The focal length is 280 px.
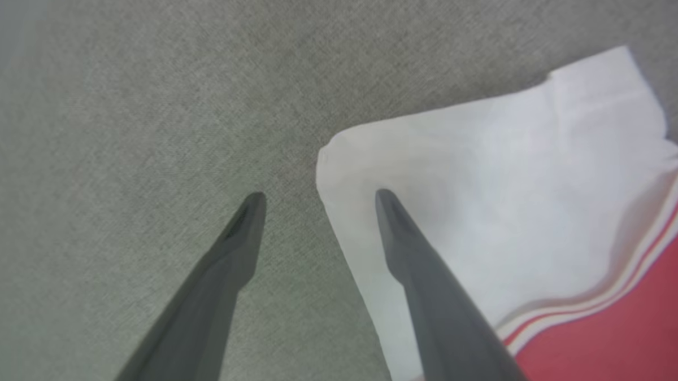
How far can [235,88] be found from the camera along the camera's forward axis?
104 mm

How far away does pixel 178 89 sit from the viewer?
0.11 metres

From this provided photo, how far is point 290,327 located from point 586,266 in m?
0.13

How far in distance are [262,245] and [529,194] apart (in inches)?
4.29

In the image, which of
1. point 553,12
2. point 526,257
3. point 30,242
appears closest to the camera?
point 553,12

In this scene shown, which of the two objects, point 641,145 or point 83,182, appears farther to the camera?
point 83,182

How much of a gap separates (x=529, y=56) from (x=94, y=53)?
17.0 centimetres

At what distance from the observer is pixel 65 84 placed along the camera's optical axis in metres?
0.11

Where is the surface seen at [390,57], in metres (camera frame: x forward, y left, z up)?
(0.097, -0.018, 0.048)

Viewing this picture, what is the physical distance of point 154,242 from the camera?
124 mm

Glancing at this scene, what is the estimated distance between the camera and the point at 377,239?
114 mm

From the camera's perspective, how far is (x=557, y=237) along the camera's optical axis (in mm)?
110

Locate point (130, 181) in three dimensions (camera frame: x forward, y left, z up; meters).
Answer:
(0.118, 0.091, 0.004)

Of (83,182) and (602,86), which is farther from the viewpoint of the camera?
(83,182)

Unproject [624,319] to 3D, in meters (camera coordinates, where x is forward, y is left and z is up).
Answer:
(0.118, -0.127, -0.058)

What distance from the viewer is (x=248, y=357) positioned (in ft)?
0.44

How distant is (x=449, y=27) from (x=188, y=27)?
9.7 cm

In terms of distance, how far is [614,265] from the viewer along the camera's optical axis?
11.2 centimetres

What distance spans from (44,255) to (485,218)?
0.690ft

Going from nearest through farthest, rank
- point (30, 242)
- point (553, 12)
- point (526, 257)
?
point (553, 12) → point (526, 257) → point (30, 242)

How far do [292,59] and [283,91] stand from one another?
1.2cm

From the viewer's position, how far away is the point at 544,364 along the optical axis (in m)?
0.13
